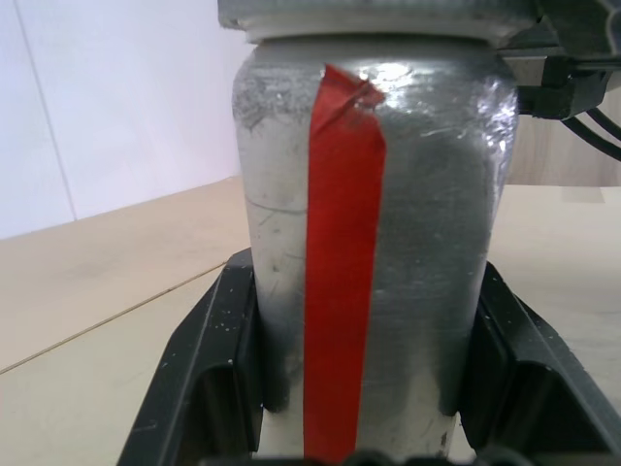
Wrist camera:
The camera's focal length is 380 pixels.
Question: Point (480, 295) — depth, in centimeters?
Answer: Point (480, 295) sits about 6.8 cm away.

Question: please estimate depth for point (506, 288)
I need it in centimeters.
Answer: Somewhere near 7.0 cm.

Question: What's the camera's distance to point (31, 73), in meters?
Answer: Depth: 0.552 m.

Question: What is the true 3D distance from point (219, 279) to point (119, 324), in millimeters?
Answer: Estimated: 253 mm.

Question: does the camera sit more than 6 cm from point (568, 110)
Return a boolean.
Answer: true

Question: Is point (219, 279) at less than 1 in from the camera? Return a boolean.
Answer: false

